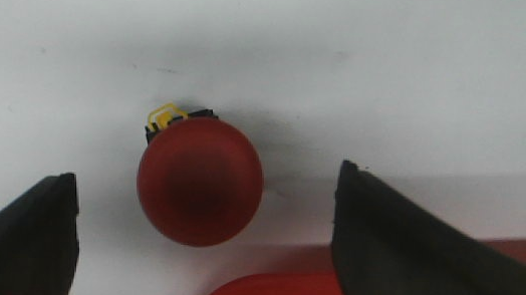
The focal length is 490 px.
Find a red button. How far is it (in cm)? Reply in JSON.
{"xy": [201, 173], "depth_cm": 15.0}
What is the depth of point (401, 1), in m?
0.238
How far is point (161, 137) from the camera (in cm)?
15.3
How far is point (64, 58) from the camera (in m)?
0.221
